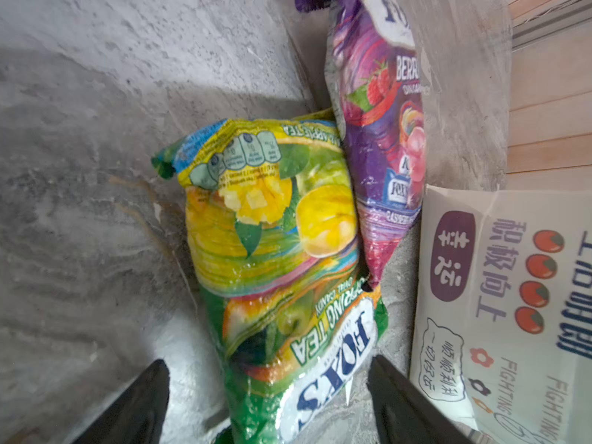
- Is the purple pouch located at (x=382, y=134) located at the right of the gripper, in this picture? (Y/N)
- Y
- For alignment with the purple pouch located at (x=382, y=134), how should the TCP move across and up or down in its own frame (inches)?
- It's 2.1 in to the right and 2.8 in up.
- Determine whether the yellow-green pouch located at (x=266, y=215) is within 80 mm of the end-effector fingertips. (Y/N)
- Y
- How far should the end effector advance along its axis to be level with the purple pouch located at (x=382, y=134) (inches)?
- About 2.5 in, forward only.
